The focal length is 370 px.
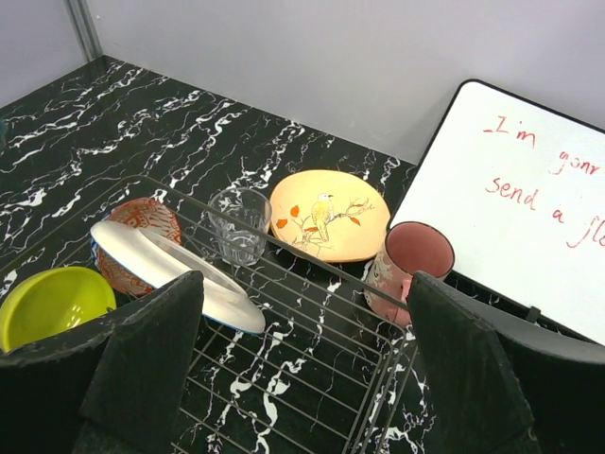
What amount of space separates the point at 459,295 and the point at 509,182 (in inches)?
20.63

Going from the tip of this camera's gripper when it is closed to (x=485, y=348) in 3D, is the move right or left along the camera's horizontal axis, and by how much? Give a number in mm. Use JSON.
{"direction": "right", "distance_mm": 42}

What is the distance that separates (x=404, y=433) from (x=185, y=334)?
388 mm

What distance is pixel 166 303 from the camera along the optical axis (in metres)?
0.111

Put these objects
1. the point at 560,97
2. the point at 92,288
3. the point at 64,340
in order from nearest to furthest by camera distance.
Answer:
1. the point at 64,340
2. the point at 92,288
3. the point at 560,97

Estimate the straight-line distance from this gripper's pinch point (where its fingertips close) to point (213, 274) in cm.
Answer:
26.3

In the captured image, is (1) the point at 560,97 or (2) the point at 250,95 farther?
(2) the point at 250,95

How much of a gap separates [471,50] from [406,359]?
1.539 ft

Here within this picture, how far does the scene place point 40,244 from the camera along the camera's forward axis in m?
0.519

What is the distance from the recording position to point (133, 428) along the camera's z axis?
0.091 metres

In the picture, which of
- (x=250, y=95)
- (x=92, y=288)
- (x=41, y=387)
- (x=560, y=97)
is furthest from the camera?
(x=250, y=95)

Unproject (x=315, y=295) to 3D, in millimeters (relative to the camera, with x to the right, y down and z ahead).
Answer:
(13, 91, 525)

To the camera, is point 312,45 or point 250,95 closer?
point 312,45

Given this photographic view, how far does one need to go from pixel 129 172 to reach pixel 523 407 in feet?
2.225

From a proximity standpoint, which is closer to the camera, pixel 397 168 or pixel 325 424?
pixel 325 424

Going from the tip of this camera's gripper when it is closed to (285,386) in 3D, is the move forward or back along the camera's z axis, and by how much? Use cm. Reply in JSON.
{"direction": "forward", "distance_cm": 29.3}

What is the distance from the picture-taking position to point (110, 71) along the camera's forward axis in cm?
82.8

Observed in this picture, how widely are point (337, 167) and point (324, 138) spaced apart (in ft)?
0.295

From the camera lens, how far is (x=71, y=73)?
0.807 meters

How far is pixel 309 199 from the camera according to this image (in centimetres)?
63.0

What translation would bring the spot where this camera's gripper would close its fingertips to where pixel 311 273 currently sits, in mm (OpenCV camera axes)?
(9, 44, 398)

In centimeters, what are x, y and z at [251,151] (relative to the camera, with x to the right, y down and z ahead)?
(-10.4, -15.1, 70.8)

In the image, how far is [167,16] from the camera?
0.729m

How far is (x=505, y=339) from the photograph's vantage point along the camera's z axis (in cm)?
7.8

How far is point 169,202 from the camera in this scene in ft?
1.978

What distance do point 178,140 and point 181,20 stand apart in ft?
0.798

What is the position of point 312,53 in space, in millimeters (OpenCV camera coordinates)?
(11, -321, 667)
